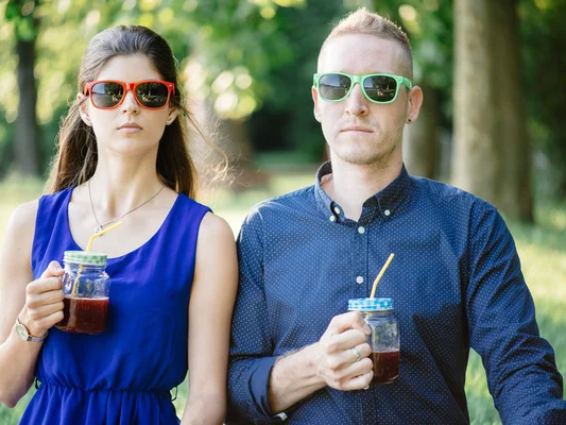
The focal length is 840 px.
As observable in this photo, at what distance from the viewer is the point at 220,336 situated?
325cm

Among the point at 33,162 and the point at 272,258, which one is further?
the point at 33,162

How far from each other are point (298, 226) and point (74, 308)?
0.94m

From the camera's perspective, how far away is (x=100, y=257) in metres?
2.89

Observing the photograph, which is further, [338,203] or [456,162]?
[456,162]

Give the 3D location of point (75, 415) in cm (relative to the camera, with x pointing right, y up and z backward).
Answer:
(-78, -76, -314)

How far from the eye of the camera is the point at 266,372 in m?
3.14

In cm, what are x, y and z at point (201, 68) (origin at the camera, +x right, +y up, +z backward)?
(-143, 251, -1468)

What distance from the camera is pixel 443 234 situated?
3.21 metres

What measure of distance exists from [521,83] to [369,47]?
8795 millimetres

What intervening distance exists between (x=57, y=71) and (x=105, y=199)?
757 inches

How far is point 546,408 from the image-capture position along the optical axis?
2808 millimetres

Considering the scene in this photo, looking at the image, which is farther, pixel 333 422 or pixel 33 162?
pixel 33 162

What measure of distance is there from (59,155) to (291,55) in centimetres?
1094

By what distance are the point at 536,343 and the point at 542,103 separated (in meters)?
15.1

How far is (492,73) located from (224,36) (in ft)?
12.6

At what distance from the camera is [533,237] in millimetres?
9903

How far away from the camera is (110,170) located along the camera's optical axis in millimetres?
3474

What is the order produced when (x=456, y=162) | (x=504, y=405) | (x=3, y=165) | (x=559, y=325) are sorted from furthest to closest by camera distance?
(x=3, y=165) → (x=456, y=162) → (x=559, y=325) → (x=504, y=405)

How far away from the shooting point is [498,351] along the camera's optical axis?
302cm

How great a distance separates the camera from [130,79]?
3.35 meters

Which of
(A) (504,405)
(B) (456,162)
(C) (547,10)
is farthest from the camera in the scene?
(C) (547,10)

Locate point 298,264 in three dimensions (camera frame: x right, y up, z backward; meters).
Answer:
(0.06, -0.20, -3.28)
